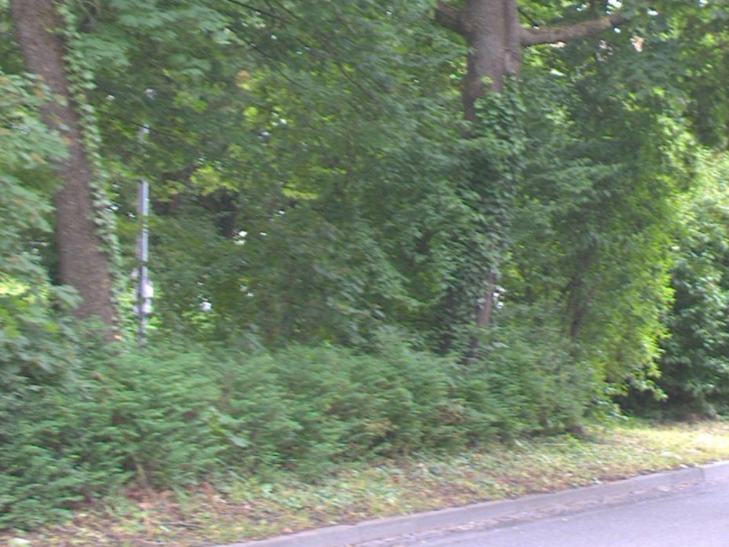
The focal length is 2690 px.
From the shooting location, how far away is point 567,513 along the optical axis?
21.3 meters

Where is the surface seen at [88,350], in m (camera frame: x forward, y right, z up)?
(16.67, -1.70, -0.47)

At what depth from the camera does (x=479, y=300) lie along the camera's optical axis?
79.8 feet

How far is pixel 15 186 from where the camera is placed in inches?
663

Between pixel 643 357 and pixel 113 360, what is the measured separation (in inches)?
501

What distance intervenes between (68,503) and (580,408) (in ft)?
32.1

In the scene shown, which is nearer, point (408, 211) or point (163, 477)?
point (163, 477)

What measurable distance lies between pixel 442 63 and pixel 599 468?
3997mm

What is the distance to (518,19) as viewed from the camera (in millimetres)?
24405

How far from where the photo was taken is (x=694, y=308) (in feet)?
105

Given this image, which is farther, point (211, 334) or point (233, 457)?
point (211, 334)

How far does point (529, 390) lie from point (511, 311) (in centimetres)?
94

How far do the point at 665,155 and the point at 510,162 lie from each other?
2813 mm

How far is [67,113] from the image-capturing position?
1789 centimetres

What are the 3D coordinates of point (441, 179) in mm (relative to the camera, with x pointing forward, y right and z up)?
(24511, 699, 853)

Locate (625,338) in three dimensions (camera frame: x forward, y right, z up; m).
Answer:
(27.24, 2.65, -0.66)

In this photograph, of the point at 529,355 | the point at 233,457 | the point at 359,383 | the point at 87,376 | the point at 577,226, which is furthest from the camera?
the point at 577,226

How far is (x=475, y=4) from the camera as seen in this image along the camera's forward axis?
24.8 meters

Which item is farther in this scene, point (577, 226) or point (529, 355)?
point (577, 226)

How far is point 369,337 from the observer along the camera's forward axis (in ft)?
82.8

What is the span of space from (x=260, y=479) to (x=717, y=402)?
47.0 feet

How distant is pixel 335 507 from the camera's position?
61.8 feet

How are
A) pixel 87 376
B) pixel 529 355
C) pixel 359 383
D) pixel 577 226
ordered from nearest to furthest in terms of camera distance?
pixel 87 376 → pixel 359 383 → pixel 529 355 → pixel 577 226
